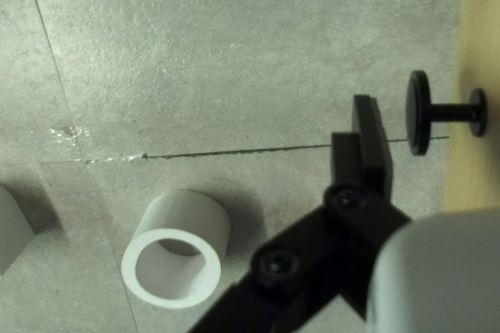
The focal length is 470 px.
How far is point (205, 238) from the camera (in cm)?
28.6
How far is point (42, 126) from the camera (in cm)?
29.6
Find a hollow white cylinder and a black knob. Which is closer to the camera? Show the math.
Hollow white cylinder: pixel (171, 280), depth ≈ 31.7 cm
Black knob: pixel (424, 113), depth ≈ 15.5 cm
Depths: 15.5 < 31.7
Closer to the camera: black knob
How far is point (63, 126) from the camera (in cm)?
29.6
